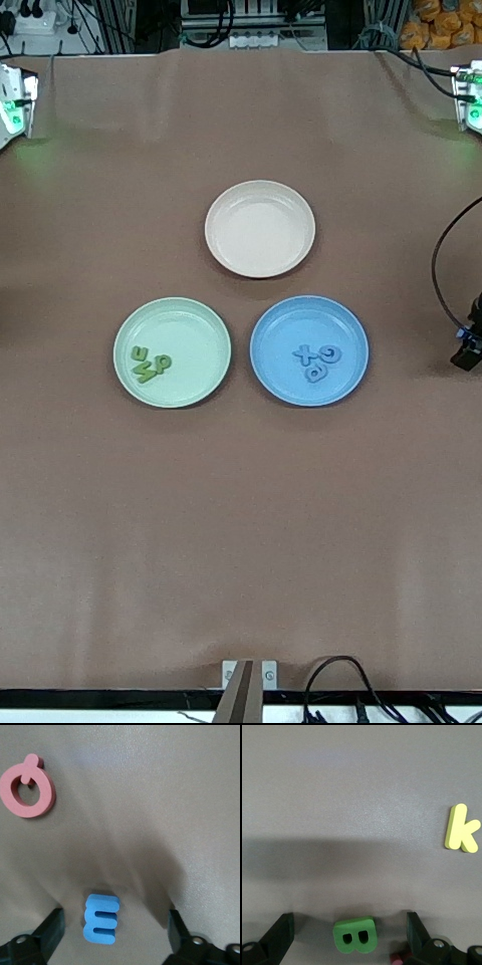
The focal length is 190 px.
Fingertips to the pink letter at x=26, y=792, what's the distance? Use a full sentence.

Distance from the claw tips to the pink letter at x=26, y=792 is estimated at 12.0cm.

